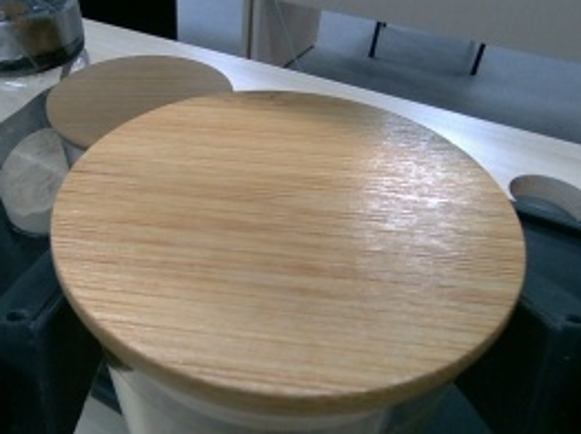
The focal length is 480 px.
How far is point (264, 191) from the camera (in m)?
0.067
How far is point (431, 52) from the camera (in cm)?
211.4
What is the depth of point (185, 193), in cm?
6.6
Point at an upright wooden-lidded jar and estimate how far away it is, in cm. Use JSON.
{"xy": [289, 295], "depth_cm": 5.4}
